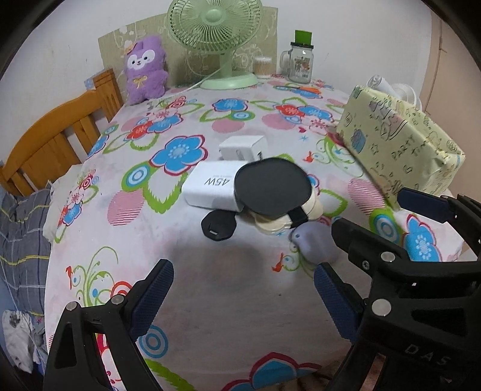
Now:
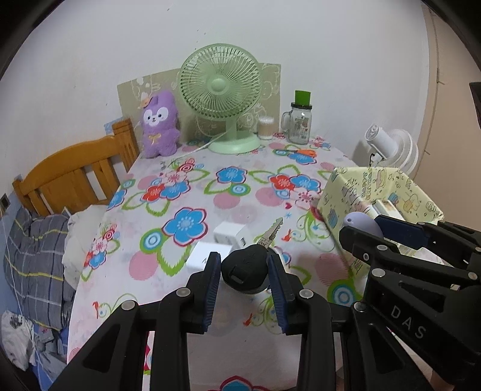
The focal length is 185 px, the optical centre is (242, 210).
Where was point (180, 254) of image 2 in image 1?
[174, 184]
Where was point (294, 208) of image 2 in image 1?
[309, 132]
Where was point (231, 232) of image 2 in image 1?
[245, 143]
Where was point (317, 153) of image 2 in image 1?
[321, 91]
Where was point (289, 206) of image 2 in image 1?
[303, 130]
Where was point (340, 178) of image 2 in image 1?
[365, 93]
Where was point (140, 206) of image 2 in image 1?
[124, 145]
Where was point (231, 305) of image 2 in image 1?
[252, 243]
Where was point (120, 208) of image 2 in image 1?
[100, 153]
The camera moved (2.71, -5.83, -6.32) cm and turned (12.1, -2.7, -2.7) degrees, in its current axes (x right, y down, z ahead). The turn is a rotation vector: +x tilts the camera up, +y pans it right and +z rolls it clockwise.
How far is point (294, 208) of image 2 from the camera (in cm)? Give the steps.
Match in image 1: (309, 132)
Lens distortion: too large to triangulate
Depth by eye ≈ 34.5 cm
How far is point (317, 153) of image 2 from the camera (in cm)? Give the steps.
Match in image 1: (321, 91)
Lens distortion: too large to triangulate
Depth by eye ≈ 53.6 cm
